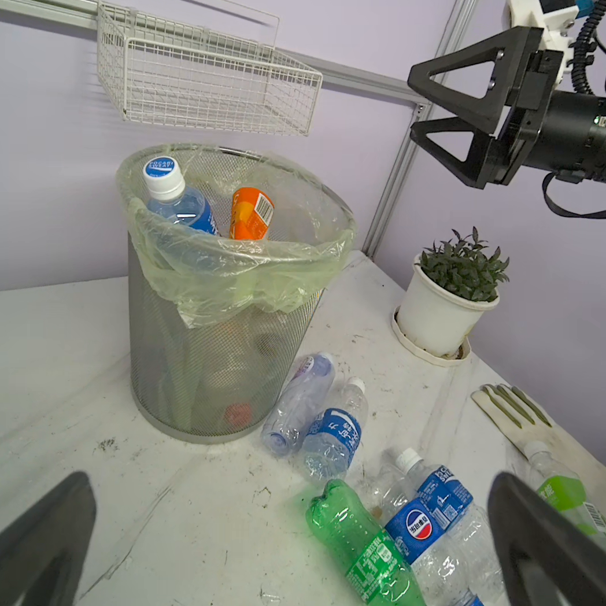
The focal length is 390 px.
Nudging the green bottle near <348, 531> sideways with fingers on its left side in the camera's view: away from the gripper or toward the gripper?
away from the gripper
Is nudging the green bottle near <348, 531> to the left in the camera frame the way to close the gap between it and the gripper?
yes
